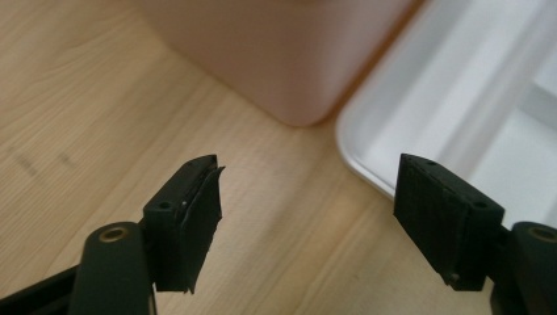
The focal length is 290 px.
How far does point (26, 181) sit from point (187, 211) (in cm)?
19.0

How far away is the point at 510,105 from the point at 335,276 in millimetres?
166

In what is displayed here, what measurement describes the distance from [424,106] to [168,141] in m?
0.18

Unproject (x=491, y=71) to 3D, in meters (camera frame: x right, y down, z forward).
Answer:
(0.152, -0.062, 0.201)

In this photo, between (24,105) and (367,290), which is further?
(24,105)

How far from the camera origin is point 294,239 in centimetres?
17.9

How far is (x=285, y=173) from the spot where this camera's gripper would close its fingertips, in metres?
0.08

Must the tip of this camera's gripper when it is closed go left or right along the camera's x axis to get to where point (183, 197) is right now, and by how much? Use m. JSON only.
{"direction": "left", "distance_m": 0.034}

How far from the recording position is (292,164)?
0.626 feet

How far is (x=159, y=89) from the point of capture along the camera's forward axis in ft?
0.68

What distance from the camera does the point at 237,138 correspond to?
196mm

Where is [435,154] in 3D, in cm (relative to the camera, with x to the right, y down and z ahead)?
(10.4, -0.2, 18.8)

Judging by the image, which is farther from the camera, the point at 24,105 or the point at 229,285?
the point at 24,105

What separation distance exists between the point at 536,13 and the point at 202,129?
0.26 meters

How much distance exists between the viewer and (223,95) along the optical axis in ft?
0.67

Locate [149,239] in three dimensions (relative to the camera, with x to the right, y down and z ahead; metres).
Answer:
(-0.032, 0.020, 0.070)

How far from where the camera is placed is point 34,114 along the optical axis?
204 millimetres

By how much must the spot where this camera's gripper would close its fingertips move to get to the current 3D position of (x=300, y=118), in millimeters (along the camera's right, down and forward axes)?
(4, -33, 71)

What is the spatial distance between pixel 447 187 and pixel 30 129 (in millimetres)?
257

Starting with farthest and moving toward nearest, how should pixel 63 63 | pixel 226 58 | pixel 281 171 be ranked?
pixel 63 63 > pixel 281 171 > pixel 226 58

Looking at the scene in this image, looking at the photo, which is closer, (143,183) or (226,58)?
(226,58)

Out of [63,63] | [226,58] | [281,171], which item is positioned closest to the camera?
[226,58]

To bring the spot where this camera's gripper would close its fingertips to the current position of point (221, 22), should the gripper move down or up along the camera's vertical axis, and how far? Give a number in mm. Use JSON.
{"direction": "up", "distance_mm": 73}

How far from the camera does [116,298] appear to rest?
50mm

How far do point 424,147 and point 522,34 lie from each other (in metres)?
0.12

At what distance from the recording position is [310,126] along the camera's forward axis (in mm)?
196

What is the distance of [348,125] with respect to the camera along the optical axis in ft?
0.55
